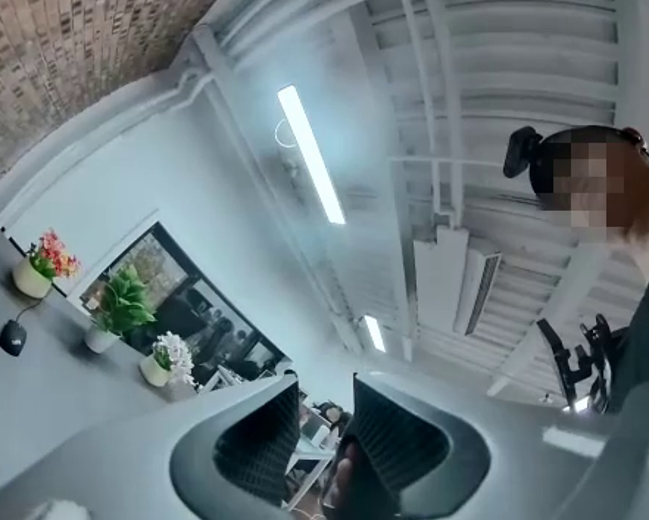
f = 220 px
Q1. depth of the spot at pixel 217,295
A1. Roughly 3.18 meters from the viewpoint.

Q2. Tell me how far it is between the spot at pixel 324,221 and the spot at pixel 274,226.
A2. They're about 0.88 meters apart.

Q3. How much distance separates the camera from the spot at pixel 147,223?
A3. About 2.06 meters.

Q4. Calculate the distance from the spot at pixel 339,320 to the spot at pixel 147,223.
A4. Close to 3.69 meters.

